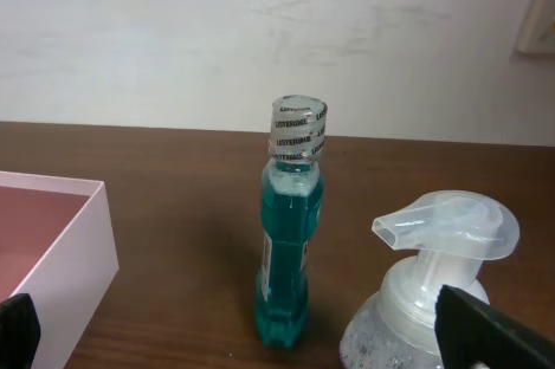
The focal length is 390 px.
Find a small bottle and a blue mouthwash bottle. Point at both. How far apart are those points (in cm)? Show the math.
Small bottle: at (455, 224), depth ≈ 13.9 cm
Blue mouthwash bottle: at (291, 176), depth ≈ 21.6 cm
Offset in the image plane ≈ 4.8 cm
Depth offset = 21.6 - 13.9 = 7.7 cm
Distance = √(offset in the image plane² + depth offset²) = √(4.8² + 7.7²) = 9.1 cm
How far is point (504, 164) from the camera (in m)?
0.532
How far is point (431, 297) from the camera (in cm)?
15.5
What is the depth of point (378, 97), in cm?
57.1
